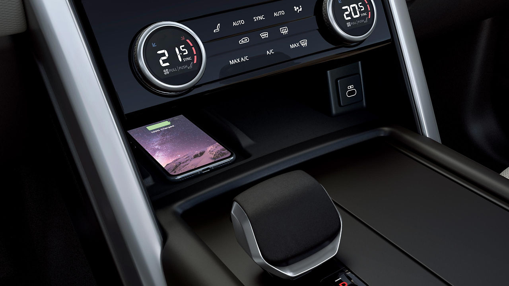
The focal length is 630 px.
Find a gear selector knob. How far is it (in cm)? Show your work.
Pixel: (287, 224)
Edges: (233, 202), (338, 244)
Span in pixels = √((338 − 233)² + (244 − 202)²) = 113 px
Real span ≈ 8.4 cm
Depth = focal length × real span ÷ span in pixels = 630 × 8.4 ÷ 113 = 46.8 cm
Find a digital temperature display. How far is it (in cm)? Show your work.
Pixel: (172, 55)
Edges: (150, 33), (194, 78)
Span in pixels = √((194 − 150)² + (78 − 33)²) = 63 px
Real span ≈ 5.0 cm
Depth = focal length × real span ÷ span in pixels = 630 × 5.0 ÷ 63 = 50.0 cm
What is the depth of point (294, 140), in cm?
63.5
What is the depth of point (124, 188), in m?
0.488
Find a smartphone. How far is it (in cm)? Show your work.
Pixel: (181, 147)
Edges: (127, 131), (231, 162)
Span in pixels = √((231 − 127)² + (162 − 131)²) = 109 px
Real span ≈ 10.8 cm
Depth = focal length × real span ÷ span in pixels = 630 × 10.8 ÷ 109 = 62.4 cm
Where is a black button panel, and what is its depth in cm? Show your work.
Pixel: (263, 49)
Edges: (207, 64), (319, 34)
Span in pixels = √((319 − 207)² + (64 − 34)²) = 116 px
Real span ≈ 10.1 cm
Depth = focal length × real span ÷ span in pixels = 630 × 10.1 ÷ 116 = 54.9 cm
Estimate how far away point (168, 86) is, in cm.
50.5
